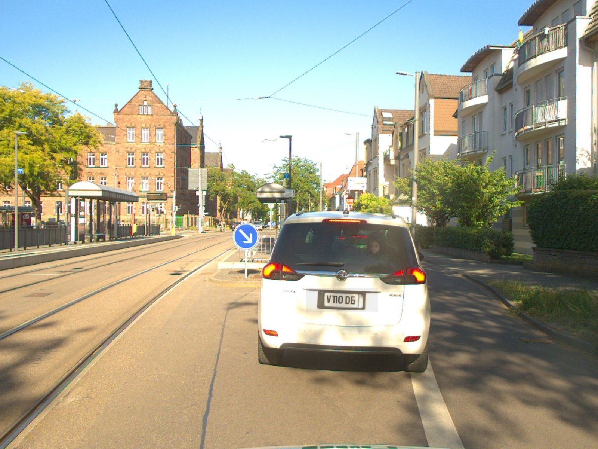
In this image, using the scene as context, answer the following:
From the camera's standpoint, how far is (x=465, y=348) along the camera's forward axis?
302 inches

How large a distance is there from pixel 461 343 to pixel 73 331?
5.36 m

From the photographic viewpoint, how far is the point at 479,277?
16865 millimetres

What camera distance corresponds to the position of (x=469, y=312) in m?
10.9

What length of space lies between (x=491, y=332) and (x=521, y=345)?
1064 mm

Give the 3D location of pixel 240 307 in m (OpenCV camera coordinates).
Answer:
(-1.05, 1.42, 10.91)

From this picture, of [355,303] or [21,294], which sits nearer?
[355,303]

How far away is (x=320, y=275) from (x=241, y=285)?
9.08 metres

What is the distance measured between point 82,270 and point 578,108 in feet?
65.8

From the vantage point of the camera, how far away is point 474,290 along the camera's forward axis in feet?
47.5

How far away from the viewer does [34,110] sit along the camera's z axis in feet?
186

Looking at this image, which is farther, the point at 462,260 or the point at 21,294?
the point at 462,260

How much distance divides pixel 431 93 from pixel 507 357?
44882mm

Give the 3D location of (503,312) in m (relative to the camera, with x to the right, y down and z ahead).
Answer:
(3.72, 1.54, 10.91)

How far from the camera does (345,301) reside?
19.1 feet

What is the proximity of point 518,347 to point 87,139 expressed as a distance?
183 ft

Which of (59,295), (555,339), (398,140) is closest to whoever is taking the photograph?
(555,339)

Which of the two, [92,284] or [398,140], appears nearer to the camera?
[92,284]

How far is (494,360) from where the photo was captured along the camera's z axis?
6916mm

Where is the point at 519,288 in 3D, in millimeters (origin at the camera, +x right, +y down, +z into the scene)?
(4801, 1328, 13010)

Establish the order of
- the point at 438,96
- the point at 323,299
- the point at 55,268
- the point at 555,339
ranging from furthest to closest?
the point at 438,96
the point at 55,268
the point at 555,339
the point at 323,299

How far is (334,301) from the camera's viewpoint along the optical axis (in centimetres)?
592

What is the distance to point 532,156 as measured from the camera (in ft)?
94.8
